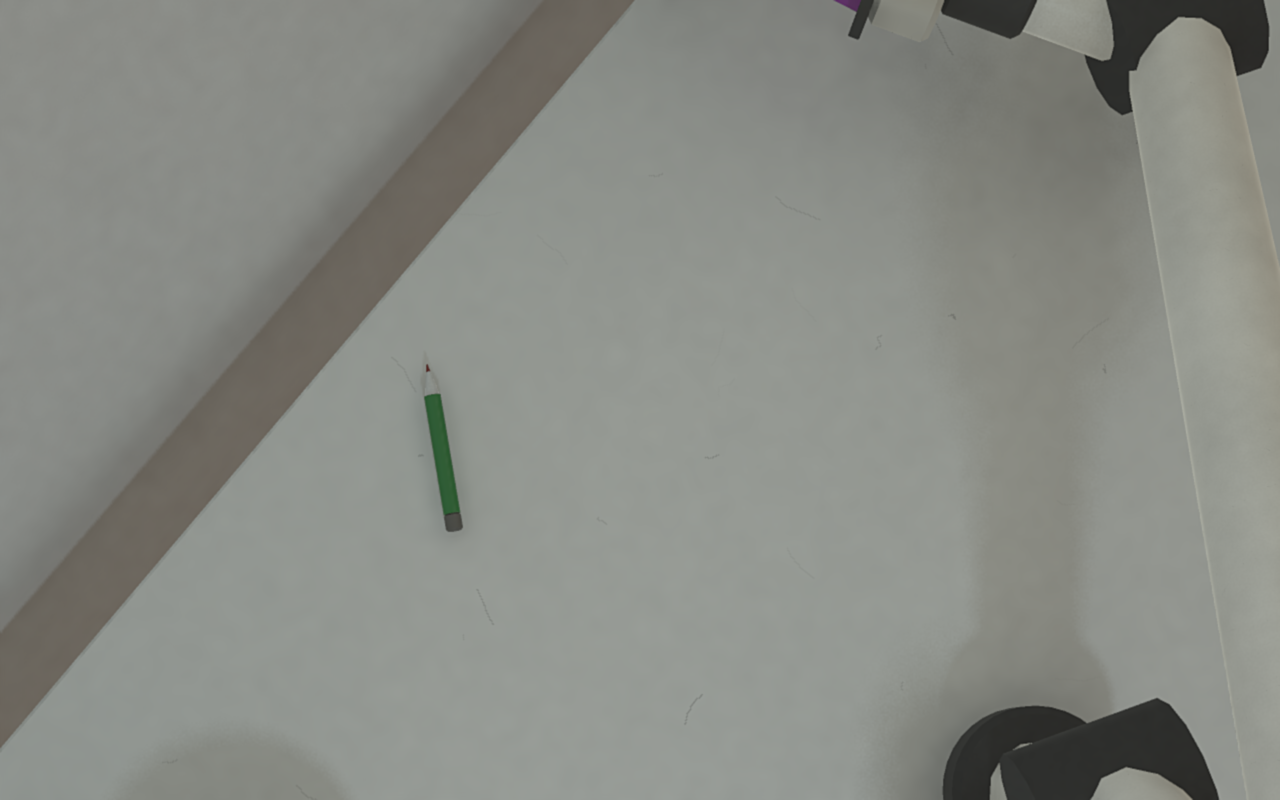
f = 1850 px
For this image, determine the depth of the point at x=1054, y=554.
Around 0.949 m

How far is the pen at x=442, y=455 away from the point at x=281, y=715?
Around 0.153 m

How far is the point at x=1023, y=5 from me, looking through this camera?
Around 0.897 m

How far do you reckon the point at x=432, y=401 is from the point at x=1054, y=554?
Around 0.329 m

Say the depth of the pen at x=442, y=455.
Around 0.946 m

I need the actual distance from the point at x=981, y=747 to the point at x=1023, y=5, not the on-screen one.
Around 0.361 m

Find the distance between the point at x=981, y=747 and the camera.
Around 0.896 m

